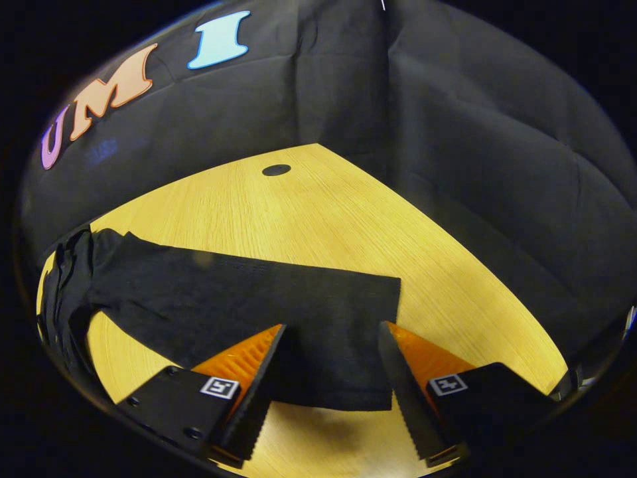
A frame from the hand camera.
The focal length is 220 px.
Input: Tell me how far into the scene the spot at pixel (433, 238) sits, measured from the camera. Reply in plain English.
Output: Looks like 9.1 inches.
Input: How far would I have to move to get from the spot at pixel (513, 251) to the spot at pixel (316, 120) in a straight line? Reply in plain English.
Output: I'd say 26.7 inches.
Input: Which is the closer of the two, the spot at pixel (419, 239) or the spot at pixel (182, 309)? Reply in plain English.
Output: The spot at pixel (182, 309).
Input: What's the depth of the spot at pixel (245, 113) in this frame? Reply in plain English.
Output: 18.6 inches.
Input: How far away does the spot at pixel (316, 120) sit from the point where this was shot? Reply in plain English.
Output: Approximately 21.7 inches.
